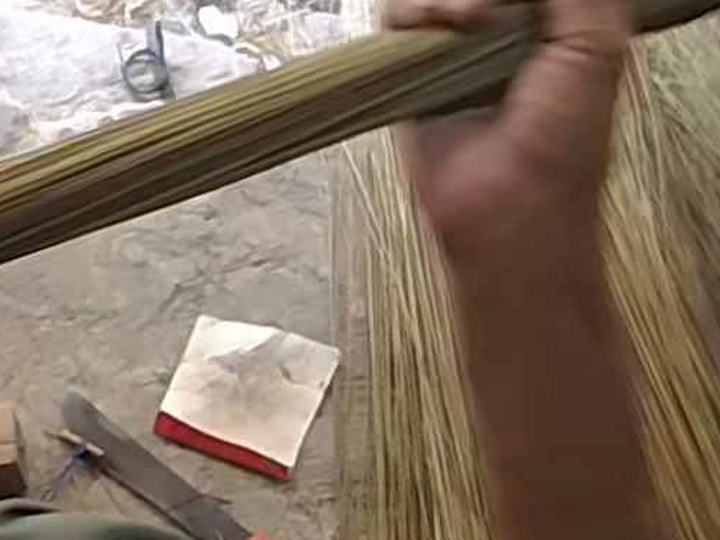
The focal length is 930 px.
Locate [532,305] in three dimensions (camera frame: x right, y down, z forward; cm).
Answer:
(6.3, 1.5, 36.2)

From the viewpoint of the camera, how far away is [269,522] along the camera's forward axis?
778 mm

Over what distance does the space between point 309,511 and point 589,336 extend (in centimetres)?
47.4

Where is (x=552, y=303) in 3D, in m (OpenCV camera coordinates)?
(0.071, 0.014, 0.364)

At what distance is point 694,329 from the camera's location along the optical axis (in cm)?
89.4

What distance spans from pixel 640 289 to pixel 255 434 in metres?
0.374

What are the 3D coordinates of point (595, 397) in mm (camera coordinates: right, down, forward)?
(90, 51, 369)

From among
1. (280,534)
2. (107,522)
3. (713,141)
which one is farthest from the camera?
(713,141)

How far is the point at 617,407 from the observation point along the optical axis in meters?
0.374

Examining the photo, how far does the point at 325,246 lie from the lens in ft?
2.978

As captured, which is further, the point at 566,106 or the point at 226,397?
the point at 226,397

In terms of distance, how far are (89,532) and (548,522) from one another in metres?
0.179

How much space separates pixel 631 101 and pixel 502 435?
694 millimetres

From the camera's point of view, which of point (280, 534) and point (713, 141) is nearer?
point (280, 534)

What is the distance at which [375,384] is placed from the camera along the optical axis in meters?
0.846

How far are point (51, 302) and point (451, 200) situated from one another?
585 millimetres

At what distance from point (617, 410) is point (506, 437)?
43 millimetres

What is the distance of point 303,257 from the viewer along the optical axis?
0.900 meters

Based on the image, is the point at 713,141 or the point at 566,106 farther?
the point at 713,141

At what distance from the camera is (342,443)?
2.716 ft

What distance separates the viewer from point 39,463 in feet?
2.536

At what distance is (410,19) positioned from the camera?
0.377 m

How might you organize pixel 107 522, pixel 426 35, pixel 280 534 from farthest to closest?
1. pixel 280 534
2. pixel 426 35
3. pixel 107 522
